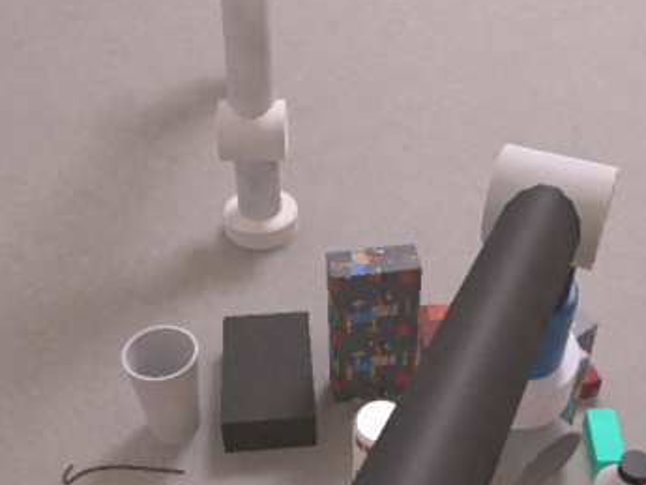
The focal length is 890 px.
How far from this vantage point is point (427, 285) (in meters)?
1.13

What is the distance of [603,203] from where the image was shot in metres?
0.47

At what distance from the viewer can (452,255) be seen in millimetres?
1173

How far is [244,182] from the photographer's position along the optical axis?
45.25 inches

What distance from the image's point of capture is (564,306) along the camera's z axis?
547 millimetres

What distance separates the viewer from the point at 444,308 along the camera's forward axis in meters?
1.05

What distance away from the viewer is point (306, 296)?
1119 millimetres

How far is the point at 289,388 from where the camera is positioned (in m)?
0.94
